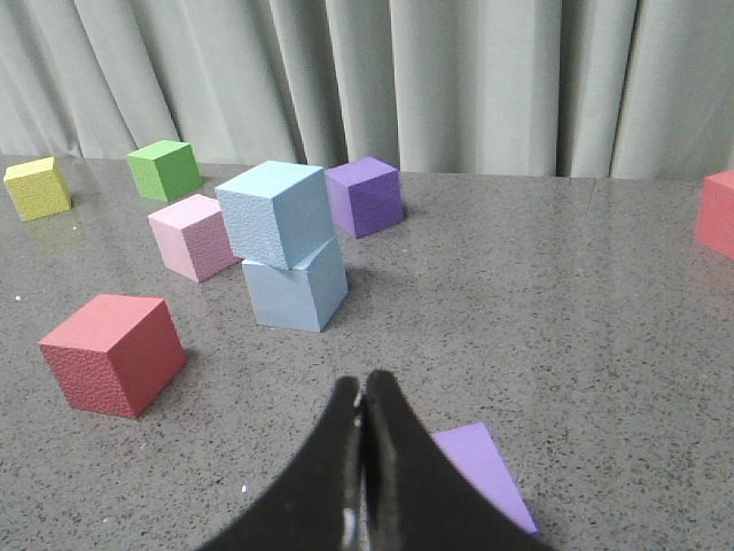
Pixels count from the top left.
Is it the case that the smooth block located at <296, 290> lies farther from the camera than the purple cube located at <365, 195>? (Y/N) N
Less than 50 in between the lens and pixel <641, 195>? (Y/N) Y
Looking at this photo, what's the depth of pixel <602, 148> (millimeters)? About 625 mm
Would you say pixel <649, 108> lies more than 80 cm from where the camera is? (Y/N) N
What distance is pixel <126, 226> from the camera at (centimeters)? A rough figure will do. About 69 cm
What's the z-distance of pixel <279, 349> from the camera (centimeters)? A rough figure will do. About 44 cm
